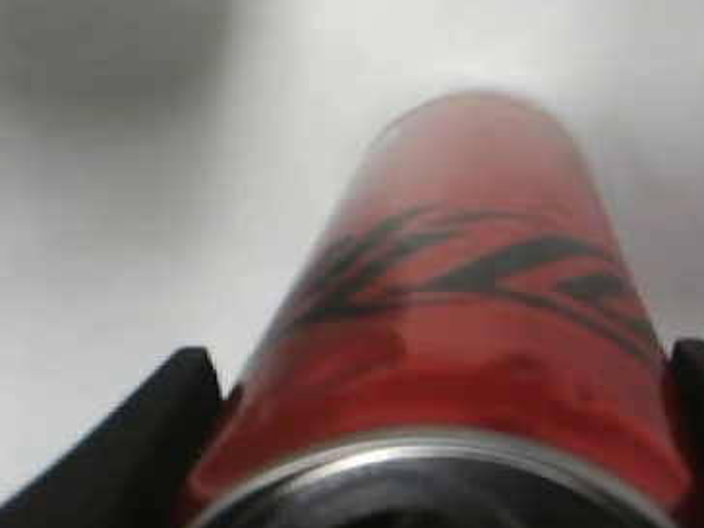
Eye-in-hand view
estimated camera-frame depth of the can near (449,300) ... 0.094 meters
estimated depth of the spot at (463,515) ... 0.076 meters
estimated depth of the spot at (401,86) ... 0.205 meters
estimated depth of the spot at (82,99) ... 0.224 meters
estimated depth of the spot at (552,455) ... 0.075 meters
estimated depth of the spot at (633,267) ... 0.208 meters
